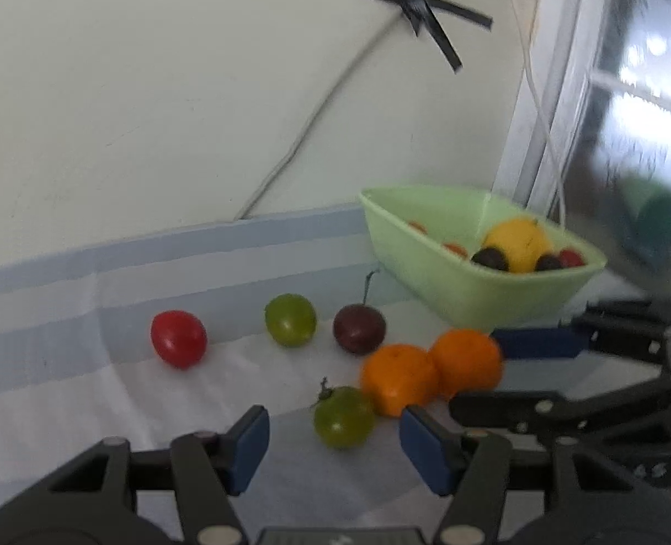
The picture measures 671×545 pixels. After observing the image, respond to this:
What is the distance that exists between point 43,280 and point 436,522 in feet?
1.01

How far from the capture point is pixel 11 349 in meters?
0.18

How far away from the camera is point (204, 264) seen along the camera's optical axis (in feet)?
0.99

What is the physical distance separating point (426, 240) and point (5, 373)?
0.858 ft

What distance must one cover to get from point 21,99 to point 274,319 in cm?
27.0

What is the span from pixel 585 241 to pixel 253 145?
517 millimetres

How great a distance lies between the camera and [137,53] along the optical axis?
27.2 cm

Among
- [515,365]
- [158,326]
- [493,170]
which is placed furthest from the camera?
[493,170]

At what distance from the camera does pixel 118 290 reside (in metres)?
0.25

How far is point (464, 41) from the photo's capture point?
1.465 feet

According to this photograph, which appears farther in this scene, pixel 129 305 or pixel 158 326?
pixel 129 305

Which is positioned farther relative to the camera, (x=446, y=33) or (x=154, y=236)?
(x=446, y=33)

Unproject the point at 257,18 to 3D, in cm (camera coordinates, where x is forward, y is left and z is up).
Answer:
(31.2, 6.9, 22.9)

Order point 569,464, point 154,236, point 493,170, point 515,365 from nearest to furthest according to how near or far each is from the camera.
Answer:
point 569,464 < point 515,365 < point 154,236 < point 493,170

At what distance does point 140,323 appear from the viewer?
0.22 meters

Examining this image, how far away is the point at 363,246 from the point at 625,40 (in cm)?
52.1

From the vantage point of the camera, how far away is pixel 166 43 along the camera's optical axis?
0.921 ft

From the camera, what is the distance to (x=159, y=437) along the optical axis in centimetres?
15.4

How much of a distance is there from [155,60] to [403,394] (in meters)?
0.31

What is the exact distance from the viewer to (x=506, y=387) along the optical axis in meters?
0.21

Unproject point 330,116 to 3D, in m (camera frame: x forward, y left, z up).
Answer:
(0.407, 0.005, 0.164)

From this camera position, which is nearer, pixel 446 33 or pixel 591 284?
pixel 591 284

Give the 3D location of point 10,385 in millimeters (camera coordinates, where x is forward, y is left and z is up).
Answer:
(159, 172, -53)
